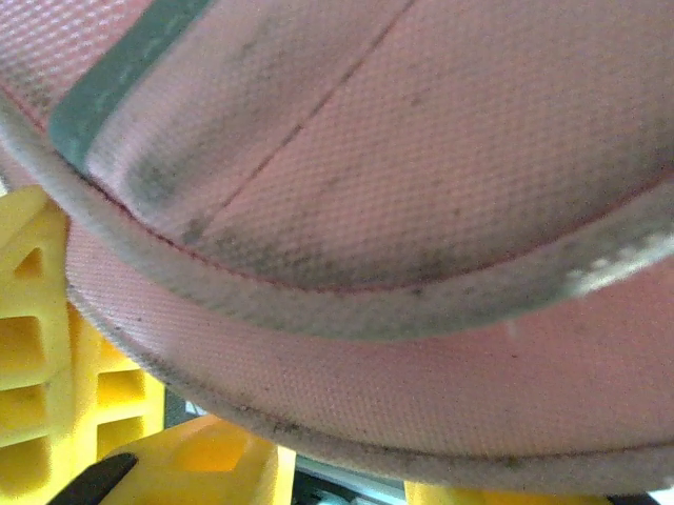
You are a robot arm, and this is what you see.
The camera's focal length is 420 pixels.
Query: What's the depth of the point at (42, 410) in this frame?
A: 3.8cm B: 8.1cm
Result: B
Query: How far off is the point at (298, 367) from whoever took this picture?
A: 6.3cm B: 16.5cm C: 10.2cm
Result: A
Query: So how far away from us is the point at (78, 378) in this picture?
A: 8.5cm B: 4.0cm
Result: A
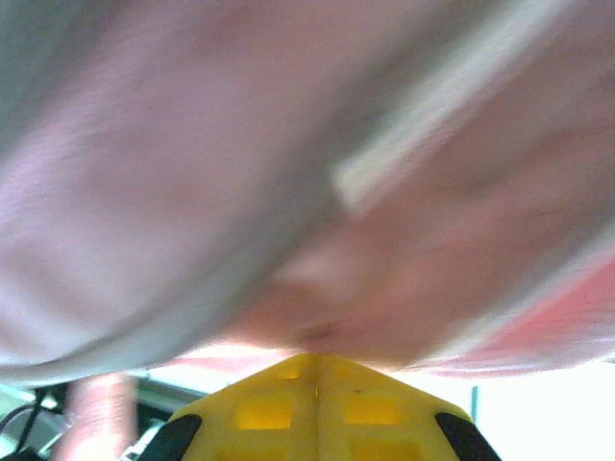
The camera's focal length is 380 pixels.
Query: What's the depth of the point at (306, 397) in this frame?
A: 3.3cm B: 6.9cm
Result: B
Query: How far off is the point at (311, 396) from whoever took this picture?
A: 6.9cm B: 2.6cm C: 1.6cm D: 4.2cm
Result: A
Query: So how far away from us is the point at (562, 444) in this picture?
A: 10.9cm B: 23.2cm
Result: B
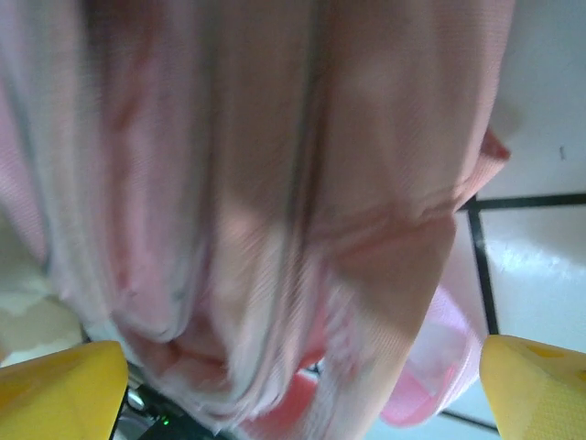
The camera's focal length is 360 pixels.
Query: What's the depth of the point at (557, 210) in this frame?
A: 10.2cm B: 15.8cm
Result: A
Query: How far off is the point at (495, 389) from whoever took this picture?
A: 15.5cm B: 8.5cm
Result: B
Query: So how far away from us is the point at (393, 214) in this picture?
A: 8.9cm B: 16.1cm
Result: A
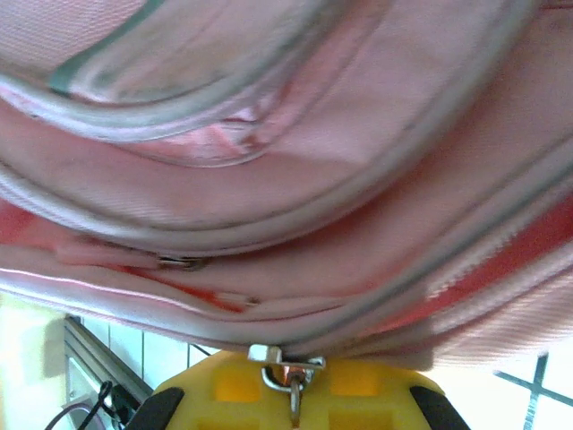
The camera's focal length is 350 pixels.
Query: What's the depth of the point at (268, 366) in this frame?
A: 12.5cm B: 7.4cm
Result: B
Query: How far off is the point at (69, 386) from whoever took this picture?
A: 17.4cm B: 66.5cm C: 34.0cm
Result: B
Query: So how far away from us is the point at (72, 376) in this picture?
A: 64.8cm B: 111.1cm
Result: A
